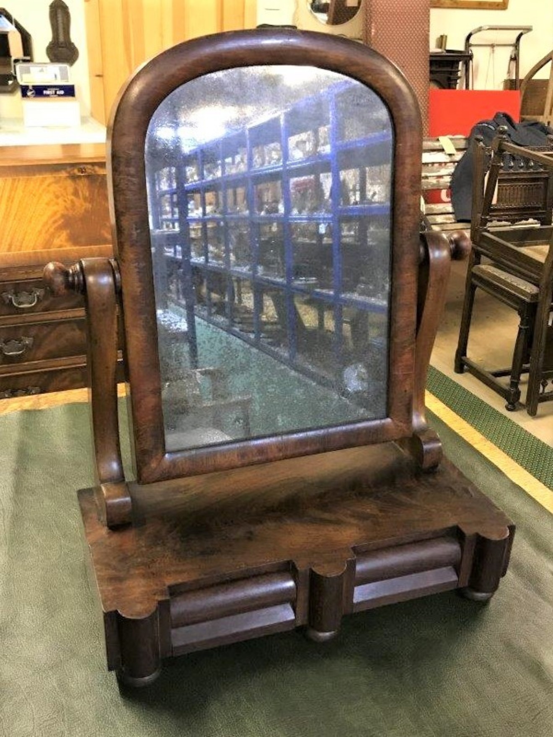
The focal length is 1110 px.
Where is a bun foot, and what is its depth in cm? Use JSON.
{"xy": [137, 679], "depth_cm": 142.3}
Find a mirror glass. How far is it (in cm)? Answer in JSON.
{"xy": [270, 251], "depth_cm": 145.8}
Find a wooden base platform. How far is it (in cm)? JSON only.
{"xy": [285, 552], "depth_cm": 145.5}
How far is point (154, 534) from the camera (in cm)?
147.9
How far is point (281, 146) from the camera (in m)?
1.433
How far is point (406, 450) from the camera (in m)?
1.626
